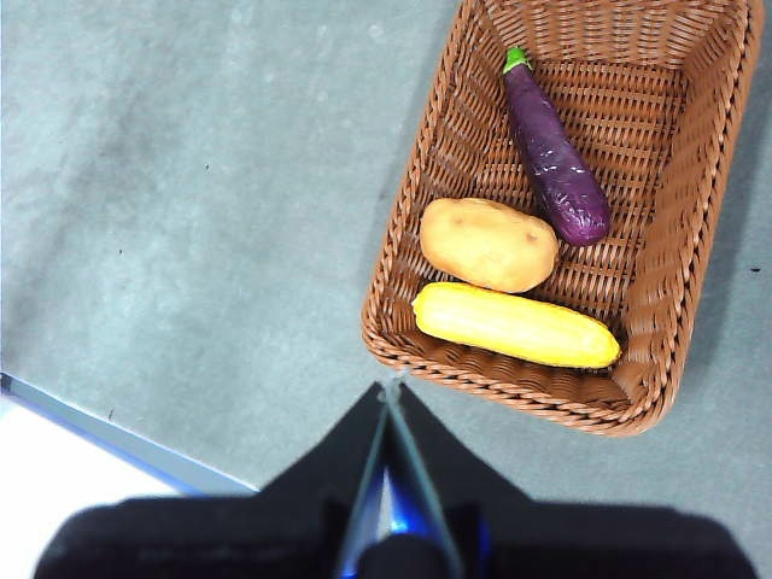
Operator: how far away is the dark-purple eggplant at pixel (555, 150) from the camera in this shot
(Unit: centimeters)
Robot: 35.7 cm
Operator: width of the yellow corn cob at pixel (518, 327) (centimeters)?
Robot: 3.9 cm
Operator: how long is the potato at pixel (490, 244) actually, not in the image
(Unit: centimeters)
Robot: 9.0 cm
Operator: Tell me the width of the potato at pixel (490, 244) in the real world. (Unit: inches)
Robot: 2.1 in
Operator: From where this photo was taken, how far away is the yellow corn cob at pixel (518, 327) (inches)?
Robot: 13.4 in
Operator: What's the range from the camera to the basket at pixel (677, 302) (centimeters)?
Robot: 29.6 cm
